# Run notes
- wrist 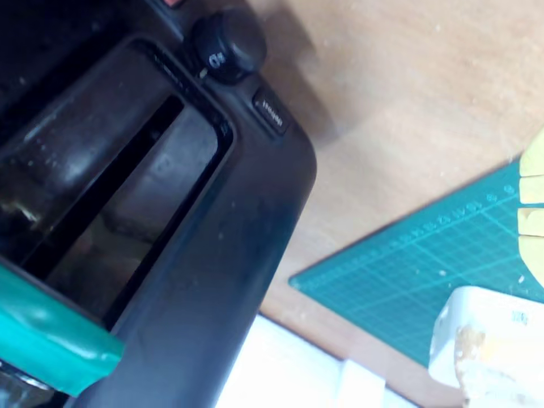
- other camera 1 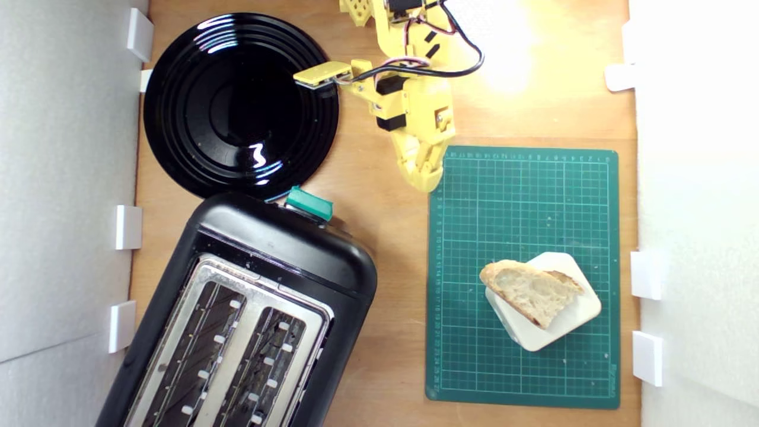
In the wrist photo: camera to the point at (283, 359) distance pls ~622 mm
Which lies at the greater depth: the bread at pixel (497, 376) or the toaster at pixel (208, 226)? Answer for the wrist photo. the bread
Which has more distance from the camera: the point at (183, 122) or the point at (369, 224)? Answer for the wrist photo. the point at (369, 224)
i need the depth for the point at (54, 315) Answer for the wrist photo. ~130 mm
